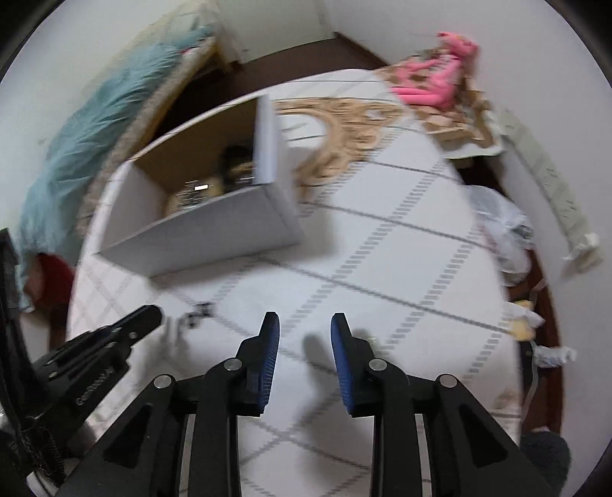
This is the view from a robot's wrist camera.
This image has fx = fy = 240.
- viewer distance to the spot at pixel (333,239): 17.3 centimeters
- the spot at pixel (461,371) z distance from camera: 11.4 centimeters
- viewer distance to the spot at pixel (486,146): 42.7 centimeters
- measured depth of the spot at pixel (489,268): 13.2 centimeters
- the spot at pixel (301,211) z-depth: 19.0 centimeters
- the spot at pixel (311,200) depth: 19.2 centimeters
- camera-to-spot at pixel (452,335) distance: 12.5 centimeters
